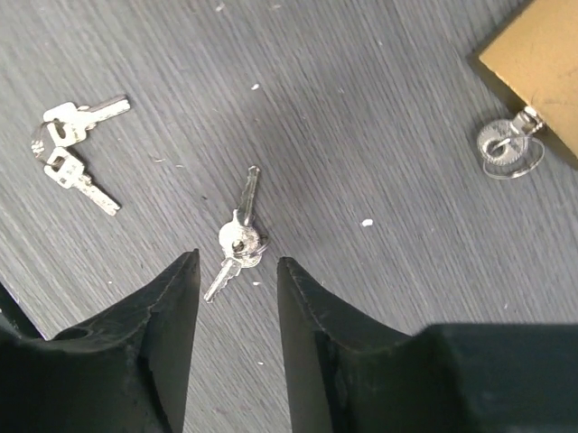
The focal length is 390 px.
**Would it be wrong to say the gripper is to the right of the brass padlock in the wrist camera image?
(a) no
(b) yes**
b

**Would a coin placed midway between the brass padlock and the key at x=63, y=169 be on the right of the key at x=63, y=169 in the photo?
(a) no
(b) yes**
b

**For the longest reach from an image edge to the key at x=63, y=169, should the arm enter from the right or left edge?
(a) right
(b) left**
a

